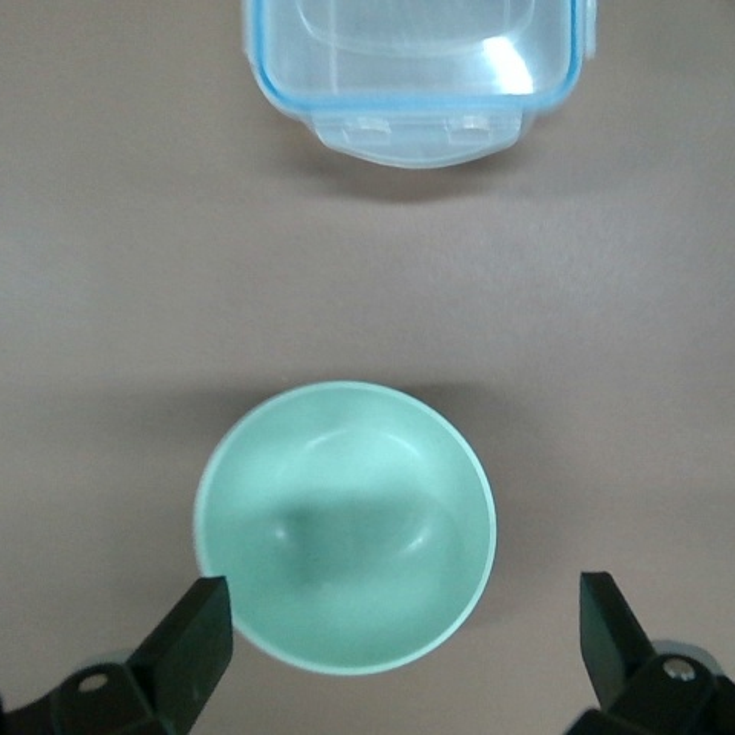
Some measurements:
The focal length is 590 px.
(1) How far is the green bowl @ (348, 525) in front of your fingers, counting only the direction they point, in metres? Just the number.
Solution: 0.132
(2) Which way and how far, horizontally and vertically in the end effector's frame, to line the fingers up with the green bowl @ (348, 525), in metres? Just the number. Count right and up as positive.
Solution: [-0.037, -0.034]
